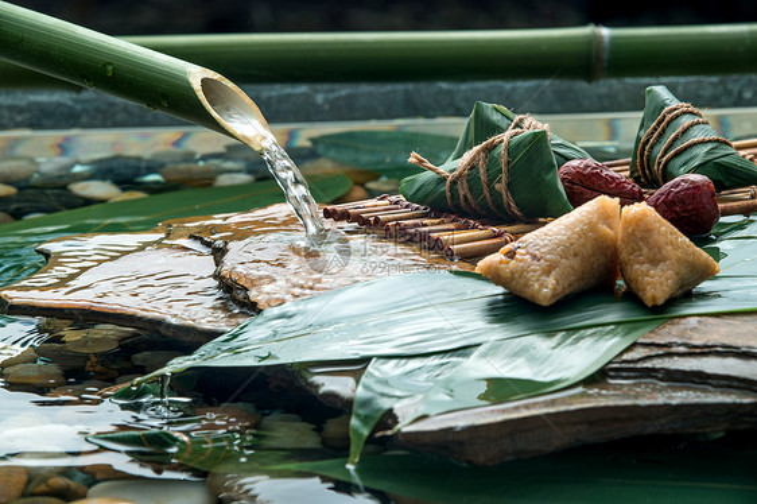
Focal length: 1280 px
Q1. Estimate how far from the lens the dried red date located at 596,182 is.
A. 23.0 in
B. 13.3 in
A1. A.

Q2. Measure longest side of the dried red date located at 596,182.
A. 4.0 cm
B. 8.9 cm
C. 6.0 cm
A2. A.

